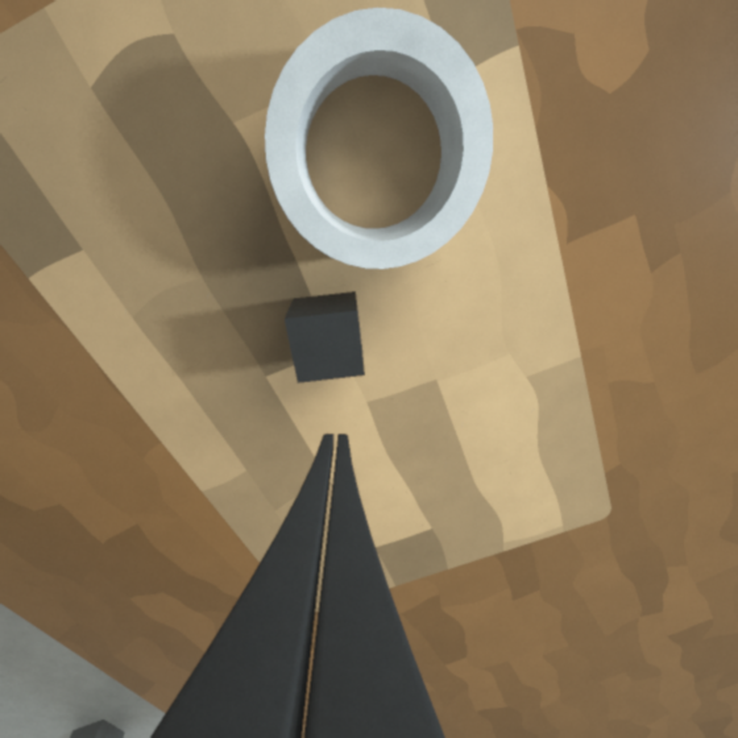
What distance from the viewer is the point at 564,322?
0.275 meters

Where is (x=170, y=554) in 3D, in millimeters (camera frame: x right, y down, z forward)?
(-174, 162, 354)

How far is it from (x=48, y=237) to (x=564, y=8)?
0.305 metres

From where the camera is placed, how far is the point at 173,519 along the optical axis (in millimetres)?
336

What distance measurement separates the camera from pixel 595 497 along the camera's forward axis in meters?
0.349

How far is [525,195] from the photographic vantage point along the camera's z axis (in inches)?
9.40

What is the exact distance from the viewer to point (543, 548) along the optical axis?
1.228 ft

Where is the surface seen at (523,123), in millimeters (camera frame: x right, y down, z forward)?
(85, -135, 222)

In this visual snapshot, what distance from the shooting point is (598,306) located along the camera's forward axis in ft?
0.892

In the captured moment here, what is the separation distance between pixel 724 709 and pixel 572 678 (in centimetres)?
24.3

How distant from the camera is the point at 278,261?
0.815 ft

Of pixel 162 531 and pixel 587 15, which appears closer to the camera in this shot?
pixel 587 15

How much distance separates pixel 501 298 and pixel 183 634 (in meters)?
0.436

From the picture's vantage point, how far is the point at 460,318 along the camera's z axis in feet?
0.887

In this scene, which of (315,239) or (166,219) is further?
(166,219)

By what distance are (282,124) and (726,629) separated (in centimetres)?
64.5

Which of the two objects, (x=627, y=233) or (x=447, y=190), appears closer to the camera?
(x=447, y=190)
